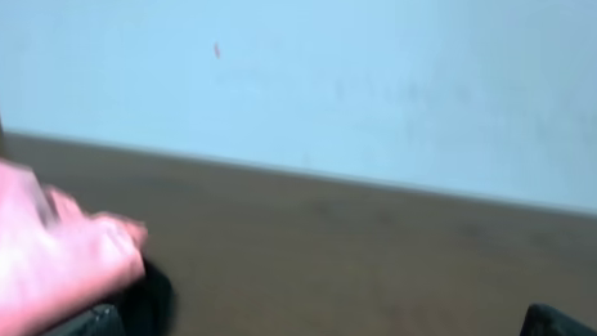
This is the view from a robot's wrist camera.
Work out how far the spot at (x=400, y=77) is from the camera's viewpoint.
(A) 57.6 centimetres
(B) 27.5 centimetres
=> (A)
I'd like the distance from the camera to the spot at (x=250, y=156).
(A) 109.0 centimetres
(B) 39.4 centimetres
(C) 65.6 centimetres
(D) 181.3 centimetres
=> (C)
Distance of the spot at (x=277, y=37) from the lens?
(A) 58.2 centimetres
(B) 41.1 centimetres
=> (A)
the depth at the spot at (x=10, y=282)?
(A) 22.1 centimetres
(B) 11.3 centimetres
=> (A)
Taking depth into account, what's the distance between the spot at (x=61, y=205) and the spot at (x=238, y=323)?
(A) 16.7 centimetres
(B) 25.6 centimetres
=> (A)
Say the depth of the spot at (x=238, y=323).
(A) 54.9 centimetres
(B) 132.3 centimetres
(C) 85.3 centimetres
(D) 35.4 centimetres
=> (D)
